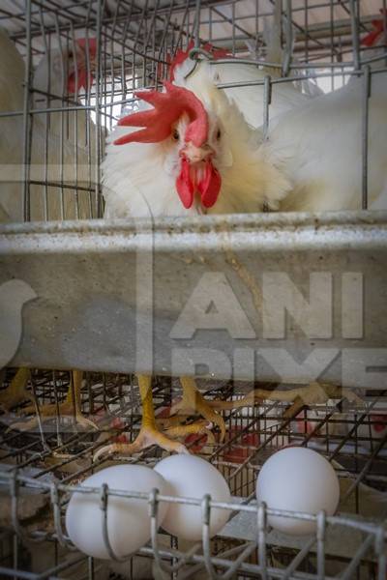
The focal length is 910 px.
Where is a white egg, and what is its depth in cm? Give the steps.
Location: (117, 511)
Edges: (76, 546), (157, 473)
Apparent size = sqrt((157 - 76)**2 + (546 - 473)**2) = 109 px
True size ~ 5.6 cm
Depth = focal length * true size / apparent size = 910 * 5.6 / 109 = 46.8 cm
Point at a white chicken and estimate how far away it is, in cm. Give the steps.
Location: (184, 185)
Edges: (161, 446), (195, 86)
Apparent size = sqrt((195 - 161)**2 + (446 - 86)**2) = 362 px
True size ~ 25.7 cm
Depth = focal length * true size / apparent size = 910 * 25.7 / 362 = 64.6 cm
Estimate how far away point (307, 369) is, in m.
0.52
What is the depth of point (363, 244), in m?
0.46
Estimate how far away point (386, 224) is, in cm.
45.7
